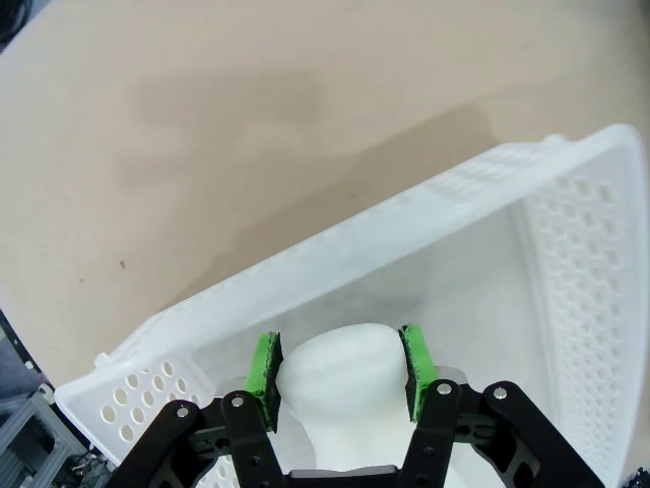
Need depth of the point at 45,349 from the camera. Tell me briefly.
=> The point at 45,349 appears at a camera distance of 183 millimeters.
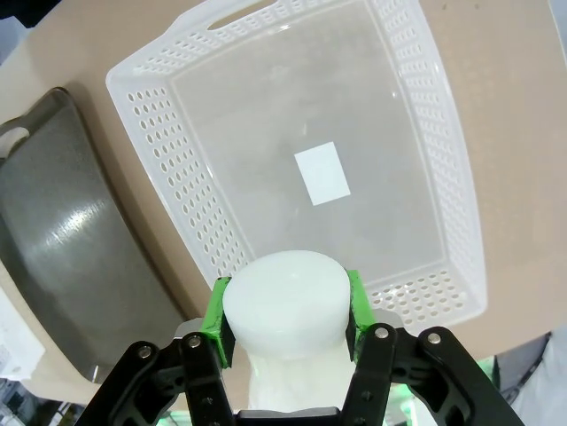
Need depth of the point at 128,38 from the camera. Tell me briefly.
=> The point at 128,38 appears at a camera distance of 243 millimeters.
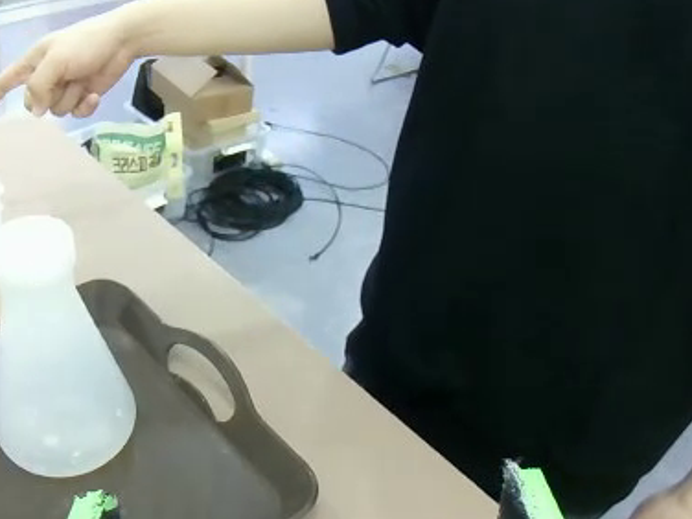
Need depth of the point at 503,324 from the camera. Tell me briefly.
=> The point at 503,324 appears at a camera distance of 487 millimeters.
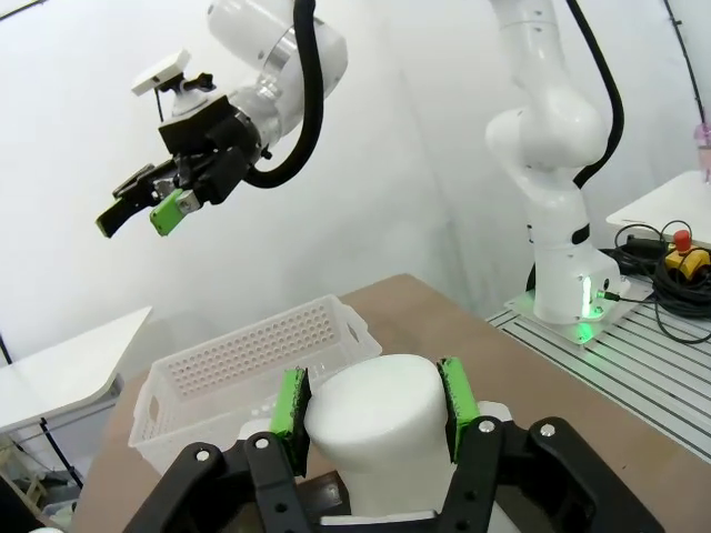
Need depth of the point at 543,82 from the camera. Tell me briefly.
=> The point at 543,82 appears at a camera distance of 548 millimeters.
